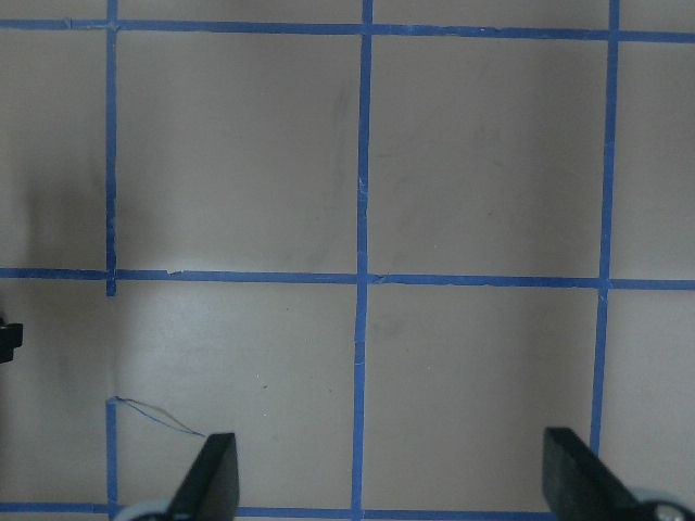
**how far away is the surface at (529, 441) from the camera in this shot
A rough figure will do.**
Depth: 20 in.

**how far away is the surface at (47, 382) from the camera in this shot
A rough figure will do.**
Depth: 20 in.

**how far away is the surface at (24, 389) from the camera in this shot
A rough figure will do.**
Depth: 20 in.

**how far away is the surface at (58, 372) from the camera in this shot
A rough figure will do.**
Depth: 20 in.

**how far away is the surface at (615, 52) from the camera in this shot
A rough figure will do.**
Depth: 19 in.

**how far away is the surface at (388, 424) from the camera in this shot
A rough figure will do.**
Depth: 20 in.

